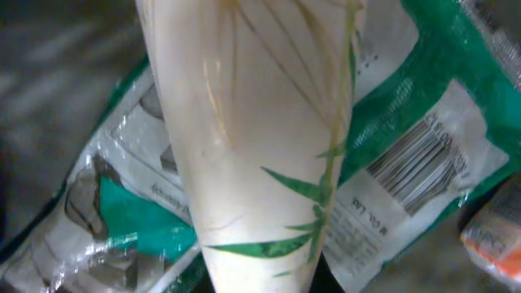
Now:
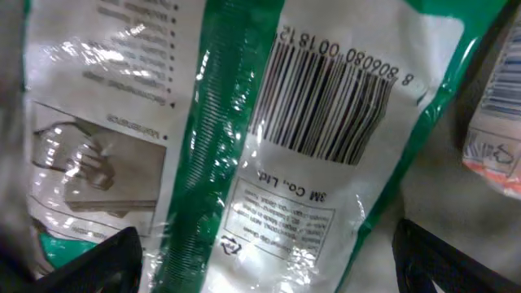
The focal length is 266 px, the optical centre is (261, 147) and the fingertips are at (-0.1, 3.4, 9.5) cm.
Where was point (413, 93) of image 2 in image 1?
[460, 184]
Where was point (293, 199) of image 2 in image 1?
[368, 228]
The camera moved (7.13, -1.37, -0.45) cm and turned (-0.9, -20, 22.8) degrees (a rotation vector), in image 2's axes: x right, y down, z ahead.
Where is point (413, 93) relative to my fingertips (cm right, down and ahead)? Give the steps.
Same point in image 1: (460, 184)
Lens distortion: small
Corrected for the turn = (460, 184) rotated by (0.9, 20, -22.8) degrees = (662, 55)
Shift in x = 662 − 413 = 249 px
Pixels from centre = 662 − 261 = 401 px
Depth = (focal length × move right − pixels from centre × move ahead) ÷ shift = (266 × 7.13 − 401 × (-0.45)) ÷ 249 = (1896.58 − (-180.45)) ÷ 249 = 2077.03 ÷ 249 = 8.3 cm
Right of the camera = (x − centre x) × depth ÷ focal length = (413 − 261) × 8.3 ÷ 266 = 4.7 cm
Down from the camera = (y − centre y) × depth ÷ focal length = (93 − 147) × 8.3 ÷ 266 = -1.7 cm
Offset = (right, down, depth) − fingertips = (4.7, -1.7, 8.3) − (-0.1, 3.4, 9.5) = (4.8, -5.1, -1.2) cm
Between the fingers? no
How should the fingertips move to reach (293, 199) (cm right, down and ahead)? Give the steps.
Same point in image 1: (368, 228)
Lens distortion: small
Corrected for the turn = (368, 228) rotated by (0.9, 20, -22.8) degrees = (528, 163)
Shift in x = 528 − 293 = 235 px
Pixels from centre = 528 − 261 = 267 px
Depth = (focal length × move right − pixels from centre × move ahead) ÷ shift = (266 × 7.13 − 267 × (-0.45)) ÷ 235 = (1896.58 − (-120.15)) ÷ 235 = 2016.73 ÷ 235 = 8.6 cm
Right of the camera = (x − centre x) × depth ÷ focal length = (293 − 261) × 8.6 ÷ 266 = 1.0 cm
Down from the camera = (y − centre y) × depth ÷ focal length = (199 − 147) × 8.6 ÷ 266 = 1.7 cm
Offset = (right, down, depth) − fingertips = (1.0, 1.7, 8.6) − (-0.1, 3.4, 9.5) = (1.1, -1.7, -0.9) cm
Between the fingers? no
